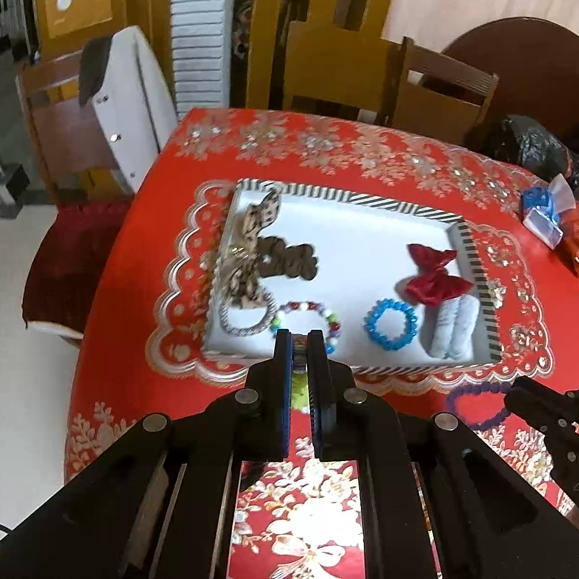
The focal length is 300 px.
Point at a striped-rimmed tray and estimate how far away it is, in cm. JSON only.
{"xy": [475, 263], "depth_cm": 35.5}
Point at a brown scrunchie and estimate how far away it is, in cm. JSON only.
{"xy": [288, 260], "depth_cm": 33.0}
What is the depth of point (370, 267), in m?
0.359
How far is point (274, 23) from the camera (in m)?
0.706
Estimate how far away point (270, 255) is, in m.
0.333
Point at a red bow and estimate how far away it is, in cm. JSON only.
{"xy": [432, 275], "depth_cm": 33.8}
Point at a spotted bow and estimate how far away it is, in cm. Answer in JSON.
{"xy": [252, 239], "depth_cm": 32.9}
